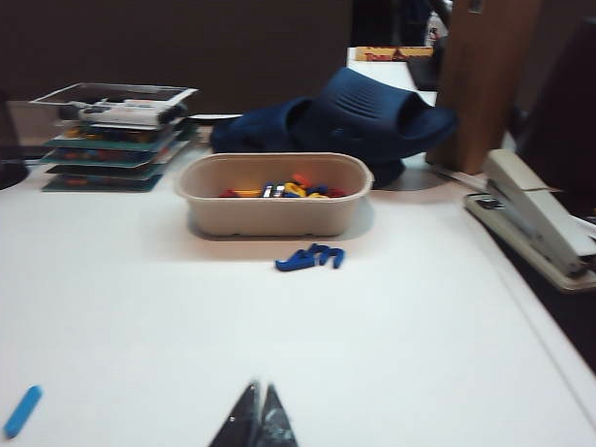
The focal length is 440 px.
Input: What's the camera depth reading for the straight light blue letter? [m] Round it.
Output: roughly 0.26 m
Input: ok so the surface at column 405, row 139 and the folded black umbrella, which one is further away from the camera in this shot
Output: can't see any folded black umbrella
Input: Find the stapler. Give the pixel, then the depth in m.
Output: column 535, row 220, 0.38 m
